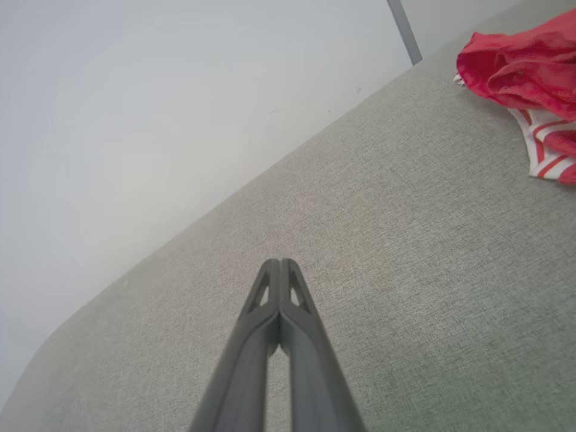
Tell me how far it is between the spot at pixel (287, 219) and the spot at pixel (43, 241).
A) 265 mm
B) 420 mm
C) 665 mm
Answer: C)
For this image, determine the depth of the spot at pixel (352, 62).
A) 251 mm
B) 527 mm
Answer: B)
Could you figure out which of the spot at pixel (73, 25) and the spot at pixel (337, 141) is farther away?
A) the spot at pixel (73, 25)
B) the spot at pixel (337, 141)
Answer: A)
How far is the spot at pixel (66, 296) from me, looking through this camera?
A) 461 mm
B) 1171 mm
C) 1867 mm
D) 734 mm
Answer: D)
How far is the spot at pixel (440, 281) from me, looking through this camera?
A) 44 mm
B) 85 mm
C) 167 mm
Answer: C)
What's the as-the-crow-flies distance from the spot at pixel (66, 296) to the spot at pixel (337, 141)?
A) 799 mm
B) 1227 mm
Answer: A)
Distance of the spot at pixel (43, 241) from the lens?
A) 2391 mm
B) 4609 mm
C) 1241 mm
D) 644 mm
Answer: D)
